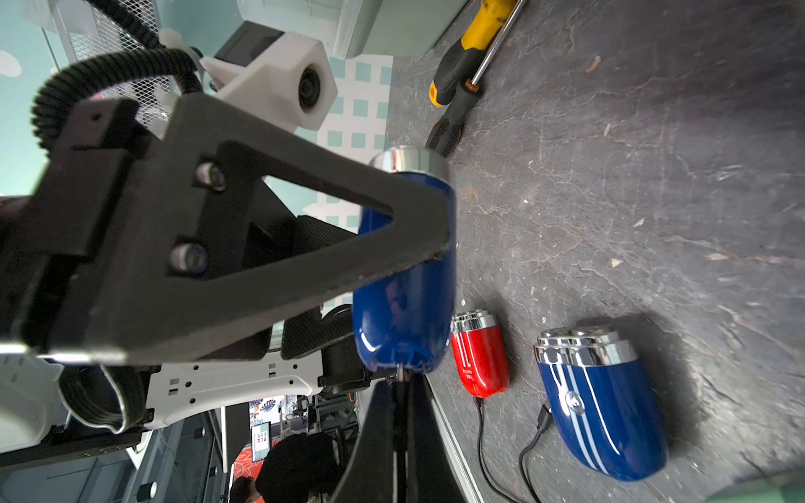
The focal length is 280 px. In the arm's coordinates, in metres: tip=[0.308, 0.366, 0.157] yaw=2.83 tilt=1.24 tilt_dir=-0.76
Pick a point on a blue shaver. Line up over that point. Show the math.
Blue shaver: at (608, 418)
Where the gripper would land: (661, 346)
Gap right in the image ≈ -0.007 m
Gap up in the image ≈ -0.034 m
Image right, in the arm's axes = (cos(yaw), sin(yaw)) = (cos(2.83), sin(2.83)) = (-0.952, 0.307)
Image up, in the arm's axes = (-sin(yaw), cos(yaw)) = (-0.307, -0.952)
Move = gap right × image right + gap up × image up = -0.007 × (-0.952, 0.307) + (-0.034) × (-0.307, -0.952) = (0.017, 0.030) m
Target = tip + move = (0.308, 0.366) + (0.017, 0.030) = (0.325, 0.396) m
Distance to move = √(0.017² + 0.030²) = 0.034 m
Lined up already (within 0.02 m)? 0.034 ≥ 0.02, so no
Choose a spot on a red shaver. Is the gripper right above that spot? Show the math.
Red shaver: at (479, 351)
Where the gripper would land: (661, 346)
Gap right in the image ≈ -0.115 m
Gap up in the image ≈ -0.042 m
Image right, in the arm's axes = (cos(yaw), sin(yaw)) = (cos(2.83), sin(2.83)) = (-0.952, 0.307)
Image up, in the arm's axes = (-sin(yaw), cos(yaw)) = (-0.307, -0.952)
Move = gap right × image right + gap up × image up = -0.115 × (-0.952, 0.307) + (-0.042) × (-0.307, -0.952) = (0.122, 0.005) m
Target = tip + move = (0.308, 0.366) + (0.122, 0.005) = (0.430, 0.371) m
Distance to move = √(0.122² + 0.005²) = 0.122 m
Lined up (within 0.02 m)? 0.122 ≥ 0.02, so no
